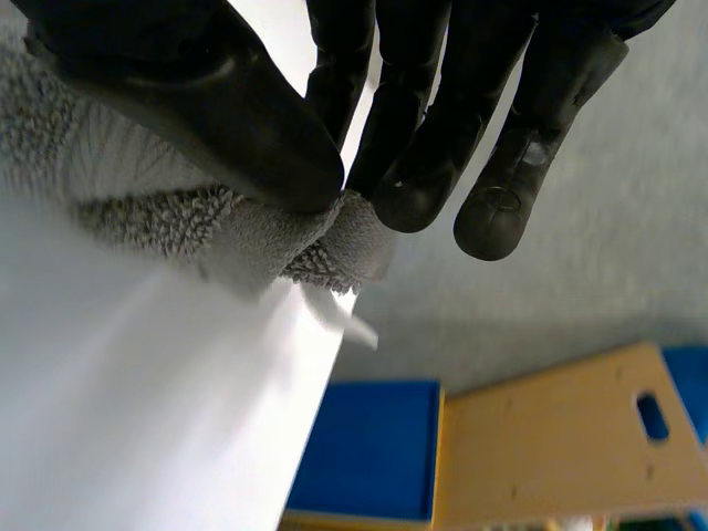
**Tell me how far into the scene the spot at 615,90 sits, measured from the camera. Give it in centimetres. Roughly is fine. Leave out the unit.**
57

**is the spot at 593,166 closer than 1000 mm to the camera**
Yes.

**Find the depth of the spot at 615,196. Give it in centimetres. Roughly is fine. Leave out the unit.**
65

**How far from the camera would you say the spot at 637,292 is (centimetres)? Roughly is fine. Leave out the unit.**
72

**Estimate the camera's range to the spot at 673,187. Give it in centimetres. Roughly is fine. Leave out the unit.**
62

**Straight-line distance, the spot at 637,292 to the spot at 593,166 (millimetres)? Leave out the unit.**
246

